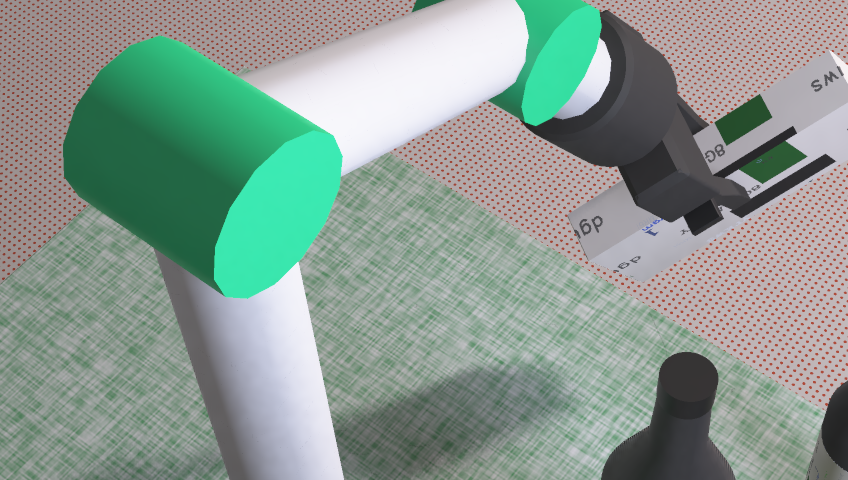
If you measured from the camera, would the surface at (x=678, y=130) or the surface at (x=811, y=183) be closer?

the surface at (x=678, y=130)

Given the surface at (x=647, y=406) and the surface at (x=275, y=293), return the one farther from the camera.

the surface at (x=647, y=406)

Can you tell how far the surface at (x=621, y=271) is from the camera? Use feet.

3.7 feet

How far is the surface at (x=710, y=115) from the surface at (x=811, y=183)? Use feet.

0.6 feet

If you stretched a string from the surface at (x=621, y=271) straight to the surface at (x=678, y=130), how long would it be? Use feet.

0.6 feet

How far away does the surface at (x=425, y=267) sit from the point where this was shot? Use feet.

4.3 feet

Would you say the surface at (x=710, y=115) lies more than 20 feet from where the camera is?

no

